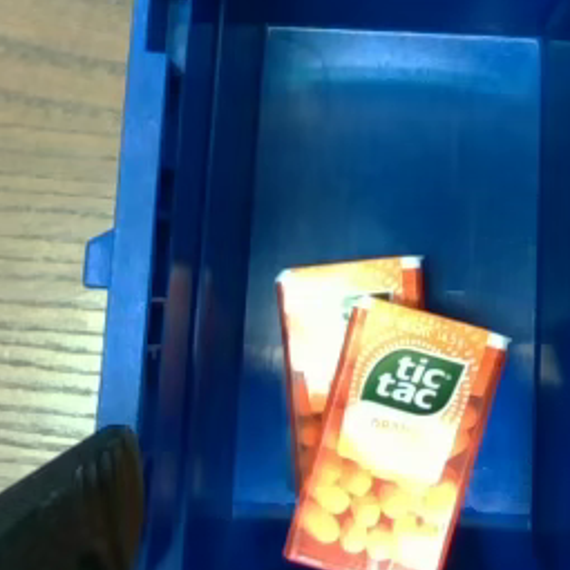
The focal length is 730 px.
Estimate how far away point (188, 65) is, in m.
0.136
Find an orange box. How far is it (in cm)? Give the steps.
Position in the image: (421, 365)
Edge pixels: (326, 428), (470, 469)
Span in pixels = sqrt((470 - 326)**2 + (469 - 428)**2) = 150 px
Physical span ~ 3.4 cm
Depth = focal length * physical span / span in pixels = 730 * 3.4 / 150 = 16.5 cm
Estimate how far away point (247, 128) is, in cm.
19.0
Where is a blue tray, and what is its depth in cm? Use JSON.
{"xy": [445, 27], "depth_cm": 20.1}
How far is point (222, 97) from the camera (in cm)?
16.3
